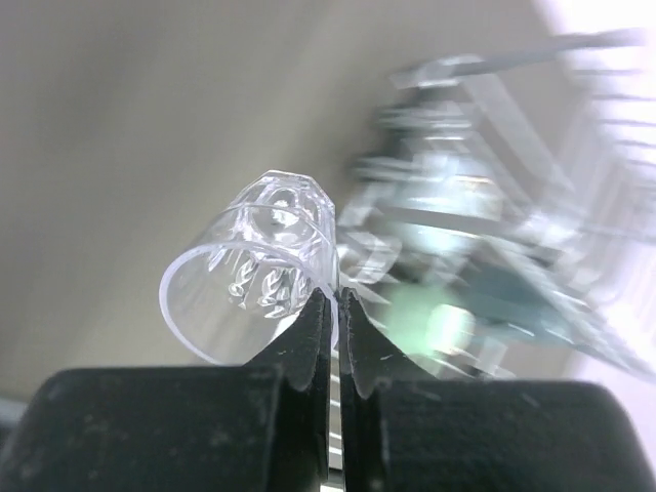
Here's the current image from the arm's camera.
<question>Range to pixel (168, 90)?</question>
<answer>13.2 in</answer>
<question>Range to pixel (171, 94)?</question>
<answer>13.3 in</answer>
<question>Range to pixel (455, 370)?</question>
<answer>21.6 in</answer>
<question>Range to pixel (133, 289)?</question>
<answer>13.6 in</answer>
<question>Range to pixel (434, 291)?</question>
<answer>16.5 in</answer>
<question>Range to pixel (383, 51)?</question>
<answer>17.6 in</answer>
